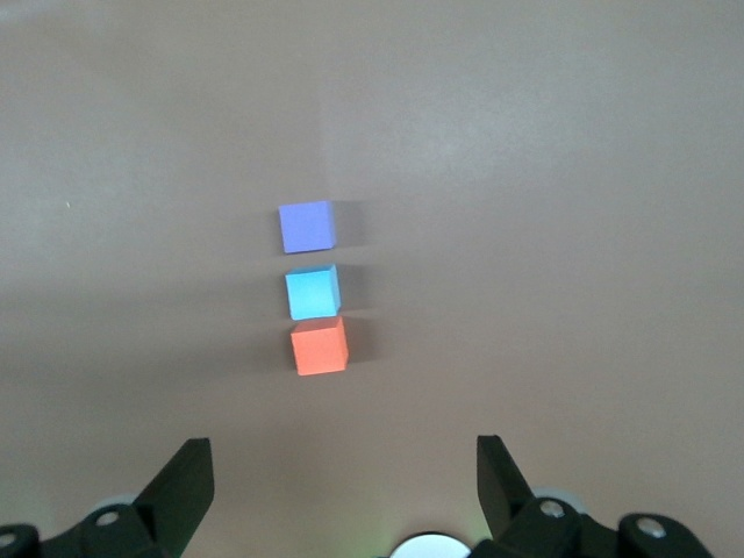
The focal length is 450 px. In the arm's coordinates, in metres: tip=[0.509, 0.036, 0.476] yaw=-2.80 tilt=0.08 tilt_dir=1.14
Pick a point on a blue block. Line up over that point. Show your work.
Blue block: pixel (308, 227)
Where the gripper would land: (383, 264)
Offset right in the picture: about -0.092 m
Offset up in the picture: about 0.056 m
Picture right, in the arm's axes = (cos(yaw), sin(yaw)) = (cos(-2.80), sin(-2.80)) = (-0.942, -0.335)
Picture up, in the arm's axes = (-sin(yaw), cos(yaw)) = (0.335, -0.942)
Move = offset right * picture right + offset up * picture up = -0.092 * (-0.942, -0.335) + 0.056 * (0.335, -0.942) = (0.105, -0.022) m
New position = tip + move = (0.509, 0.036) + (0.105, -0.022) = (0.614, 0.014) m
Distance to move = sqrt(0.105^2 + (-0.022)^2) = 0.107 m
Lined up already (within 0.02 m)? 0.107 >= 0.02, so no
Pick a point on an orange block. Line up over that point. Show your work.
Orange block: pixel (319, 340)
Where the gripper would land: (383, 264)
Offset right in the picture: about -0.084 m
Offset up in the picture: about -0.093 m
Picture right, in the arm's axes = (cos(yaw), sin(yaw)) = (cos(-2.80), sin(-2.80)) = (-0.942, -0.335)
Picture up, in the arm's axes = (-sin(yaw), cos(yaw)) = (0.335, -0.942)
Move = offset right * picture right + offset up * picture up = -0.084 * (-0.942, -0.335) + (-0.093) * (0.335, -0.942) = (0.048, 0.116) m
New position = tip + move = (0.509, 0.036) + (0.048, 0.116) = (0.557, 0.152) m
Distance to move = sqrt(0.048^2 + 0.116^2) = 0.126 m
Lined up already (within 0.02 m)? 0.126 >= 0.02, so no
